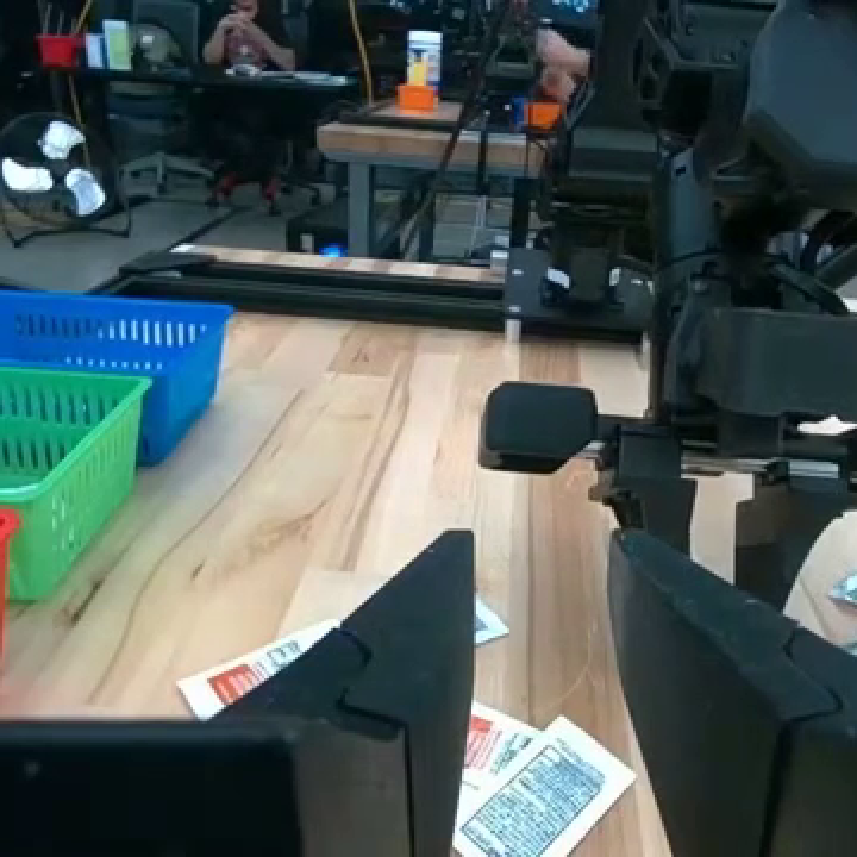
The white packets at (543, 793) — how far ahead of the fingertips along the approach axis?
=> 89 mm
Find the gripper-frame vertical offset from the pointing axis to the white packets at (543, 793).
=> 130 mm down
